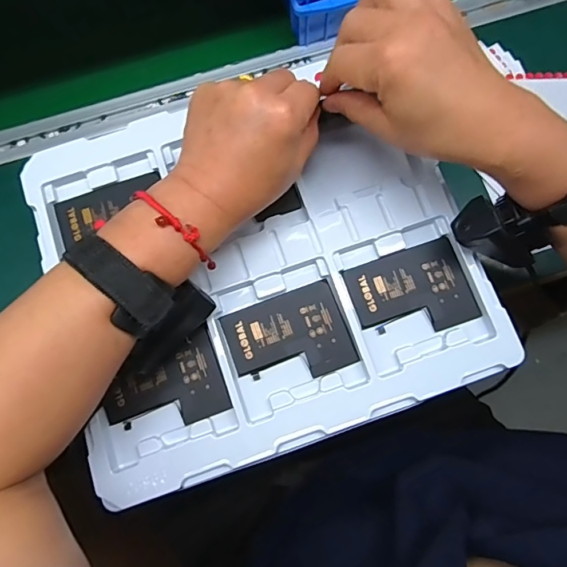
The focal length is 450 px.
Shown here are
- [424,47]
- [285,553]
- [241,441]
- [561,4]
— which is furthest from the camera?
[561,4]

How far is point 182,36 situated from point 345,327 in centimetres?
47.7

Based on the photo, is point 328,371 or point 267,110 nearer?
point 267,110

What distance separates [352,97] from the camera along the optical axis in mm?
305

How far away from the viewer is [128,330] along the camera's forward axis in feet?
0.86

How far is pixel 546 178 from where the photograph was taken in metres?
0.28

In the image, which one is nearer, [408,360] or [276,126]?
[276,126]

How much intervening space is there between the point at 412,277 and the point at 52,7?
56.2 centimetres

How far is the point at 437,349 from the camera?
1.134 feet

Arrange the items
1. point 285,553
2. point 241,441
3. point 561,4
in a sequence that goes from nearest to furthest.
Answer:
point 285,553
point 241,441
point 561,4

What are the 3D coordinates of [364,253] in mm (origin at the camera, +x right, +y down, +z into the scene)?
(64, -24, 357)

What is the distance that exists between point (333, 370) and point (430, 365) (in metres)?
0.07

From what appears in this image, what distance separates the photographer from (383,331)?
1.139 feet

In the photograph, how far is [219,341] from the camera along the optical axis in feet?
1.12

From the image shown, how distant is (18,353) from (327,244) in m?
0.22

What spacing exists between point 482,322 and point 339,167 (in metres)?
0.17

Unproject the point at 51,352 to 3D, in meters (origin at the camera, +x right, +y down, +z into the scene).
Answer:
(-0.118, 0.035, 0.232)

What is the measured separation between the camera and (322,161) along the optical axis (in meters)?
0.37

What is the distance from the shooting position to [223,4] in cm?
55.8

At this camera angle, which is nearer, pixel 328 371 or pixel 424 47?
pixel 424 47

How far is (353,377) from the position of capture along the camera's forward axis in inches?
13.38

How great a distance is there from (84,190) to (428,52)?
0.28 m

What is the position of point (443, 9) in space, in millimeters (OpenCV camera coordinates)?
(96, -164, 268)
